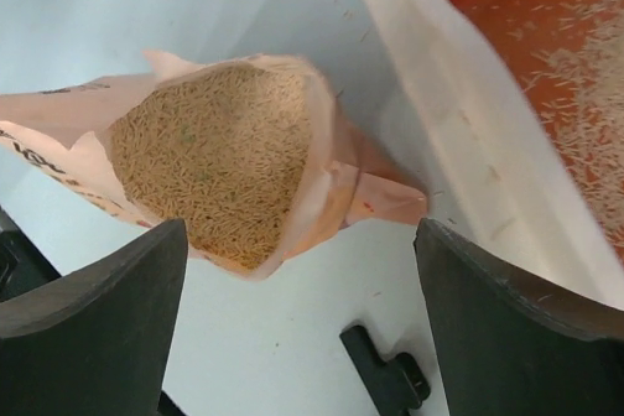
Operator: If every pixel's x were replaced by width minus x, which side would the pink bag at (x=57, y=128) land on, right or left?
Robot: Right
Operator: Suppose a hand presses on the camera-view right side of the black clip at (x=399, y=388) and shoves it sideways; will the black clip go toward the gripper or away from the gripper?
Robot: Toward the gripper
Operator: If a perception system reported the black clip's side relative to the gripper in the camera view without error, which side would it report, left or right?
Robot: Right
